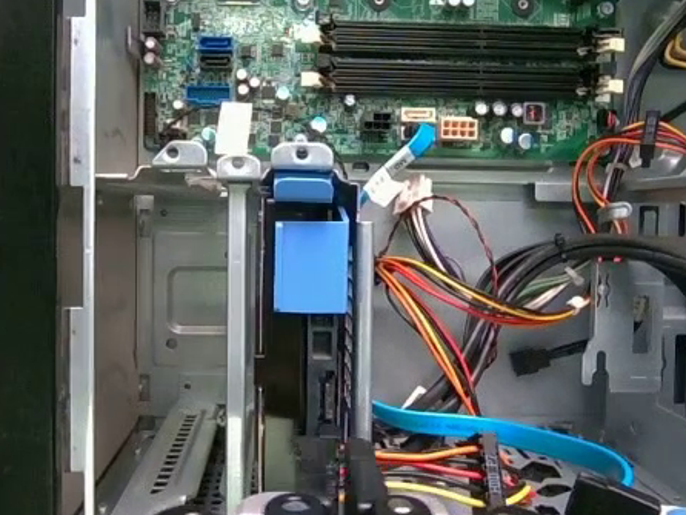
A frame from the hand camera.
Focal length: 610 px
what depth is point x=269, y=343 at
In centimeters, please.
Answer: Estimated at 17.9 centimeters.
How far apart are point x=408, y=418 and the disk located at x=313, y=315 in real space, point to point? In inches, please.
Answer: It comes to 2.9 inches.
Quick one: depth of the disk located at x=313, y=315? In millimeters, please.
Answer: The depth is 180 millimeters.
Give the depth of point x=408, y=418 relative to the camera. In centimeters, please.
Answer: Estimated at 23.1 centimeters.
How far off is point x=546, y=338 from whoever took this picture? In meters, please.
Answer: That's 0.346 meters.
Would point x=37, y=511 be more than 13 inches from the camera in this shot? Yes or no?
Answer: no
